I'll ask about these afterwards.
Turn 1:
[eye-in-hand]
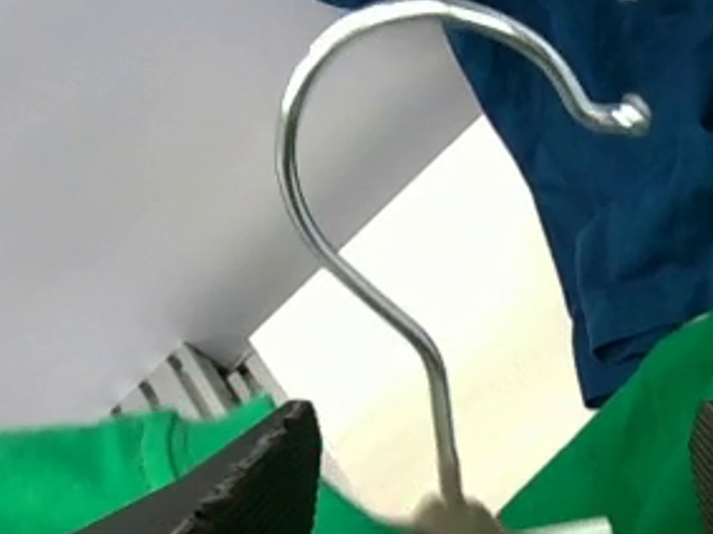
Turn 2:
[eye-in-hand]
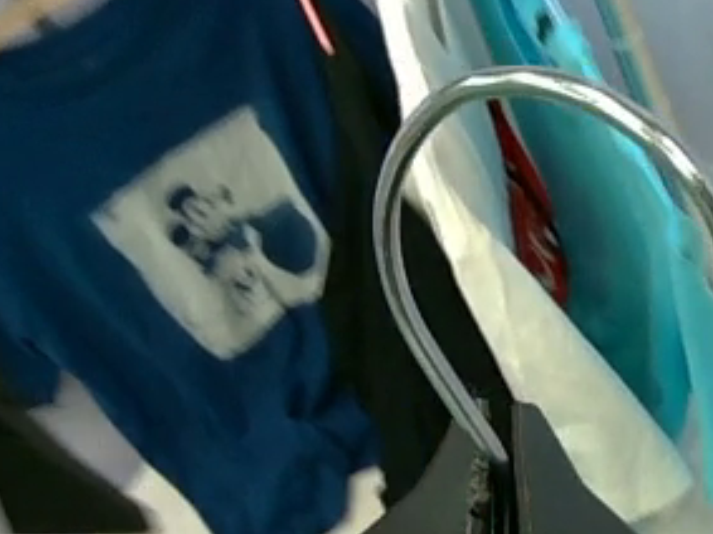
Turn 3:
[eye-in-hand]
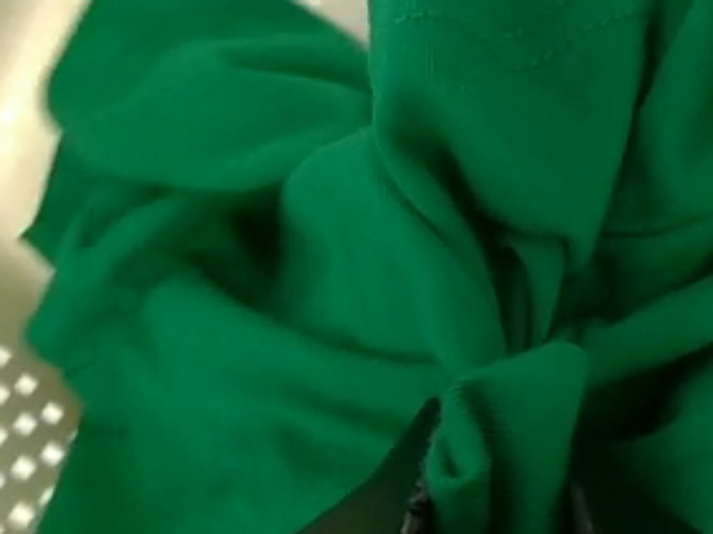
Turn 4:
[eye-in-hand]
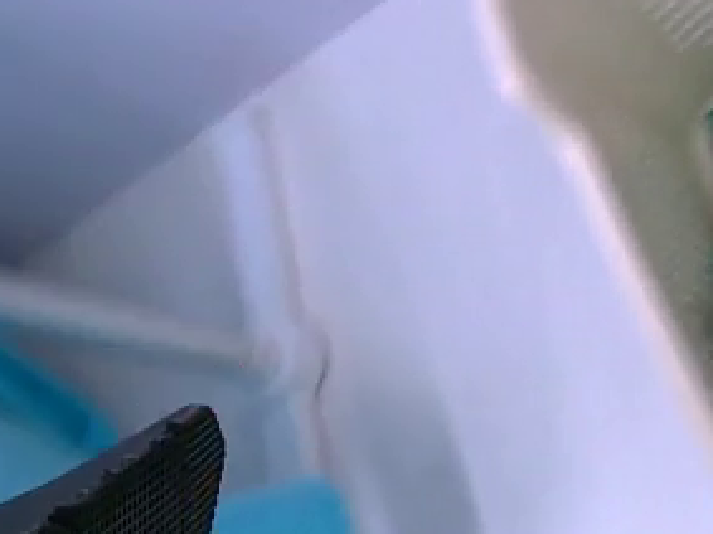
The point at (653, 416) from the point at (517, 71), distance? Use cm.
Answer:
Taking depth into account, the point at (653, 416) and the point at (517, 71) are 21.3 centimeters apart.
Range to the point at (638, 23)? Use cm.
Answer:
The point at (638, 23) lies at roughly 42.3 centimeters from the camera.
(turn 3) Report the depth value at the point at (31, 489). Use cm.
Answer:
The point at (31, 489) sits 24.4 centimeters from the camera.
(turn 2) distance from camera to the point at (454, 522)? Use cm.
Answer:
The camera depth at the point at (454, 522) is 9.6 centimeters.
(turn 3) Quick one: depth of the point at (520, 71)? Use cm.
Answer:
The point at (520, 71) sits 15.7 centimeters from the camera.
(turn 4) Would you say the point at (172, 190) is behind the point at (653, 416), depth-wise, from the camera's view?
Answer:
yes
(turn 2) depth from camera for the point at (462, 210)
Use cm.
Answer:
Along the camera's viewing axis, the point at (462, 210) is 48.5 centimeters out.
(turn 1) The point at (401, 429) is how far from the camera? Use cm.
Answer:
The picture puts the point at (401, 429) at a depth of 63.7 centimeters.
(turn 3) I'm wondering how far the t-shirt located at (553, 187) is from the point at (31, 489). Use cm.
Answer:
A straight line from the point at (31, 489) to the t-shirt located at (553, 187) would be 15.6 centimeters long.
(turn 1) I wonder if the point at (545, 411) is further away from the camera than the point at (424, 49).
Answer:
no
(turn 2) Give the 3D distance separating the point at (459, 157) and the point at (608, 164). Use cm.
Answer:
A string stretched from the point at (459, 157) to the point at (608, 164) would measure 11.0 centimeters.
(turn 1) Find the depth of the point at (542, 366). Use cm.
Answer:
Measured from the camera, the point at (542, 366) is 60.1 centimeters away.
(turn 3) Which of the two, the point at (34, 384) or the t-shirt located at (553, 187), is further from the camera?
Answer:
Between the point at (34, 384) and the t-shirt located at (553, 187), the more distant from the lens is the point at (34, 384).
